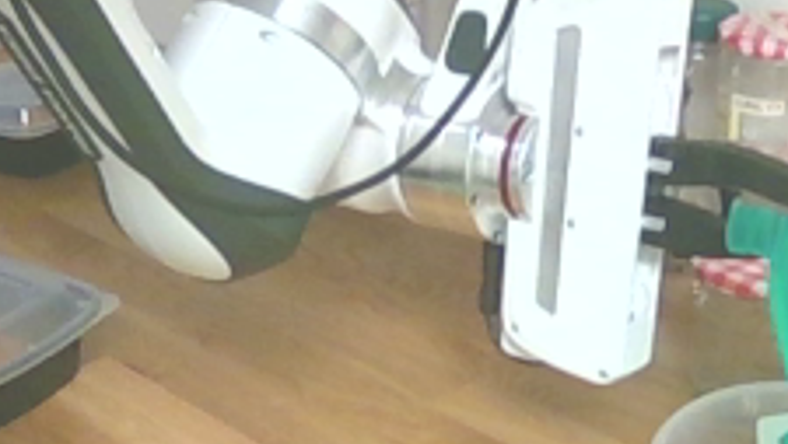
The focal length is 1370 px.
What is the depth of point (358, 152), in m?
0.706
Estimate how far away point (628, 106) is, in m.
0.633
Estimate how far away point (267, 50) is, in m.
0.625
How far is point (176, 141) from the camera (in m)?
0.578
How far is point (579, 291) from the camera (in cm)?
67.6
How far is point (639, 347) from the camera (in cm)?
68.8
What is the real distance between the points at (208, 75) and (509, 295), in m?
0.186
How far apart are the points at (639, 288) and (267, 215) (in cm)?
19.0
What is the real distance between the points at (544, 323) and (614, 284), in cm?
4.8
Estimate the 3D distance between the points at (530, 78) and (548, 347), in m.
0.135
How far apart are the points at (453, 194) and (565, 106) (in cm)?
7.0
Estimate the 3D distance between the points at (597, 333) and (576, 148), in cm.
9.1
